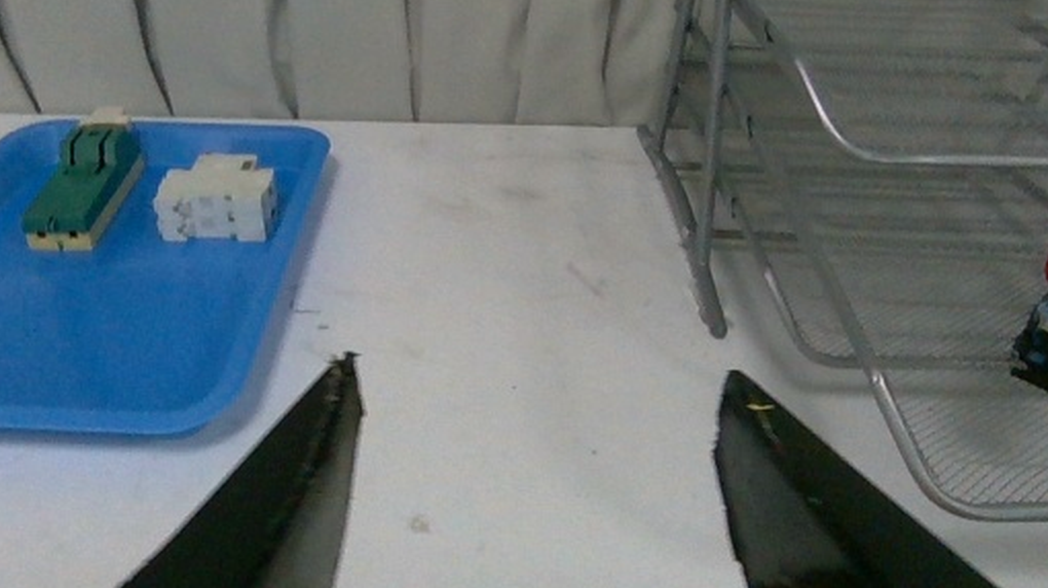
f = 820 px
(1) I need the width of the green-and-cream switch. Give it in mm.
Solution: The green-and-cream switch: about 53 millimeters.
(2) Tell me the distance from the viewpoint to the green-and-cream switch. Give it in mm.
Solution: Looks like 584 millimeters.
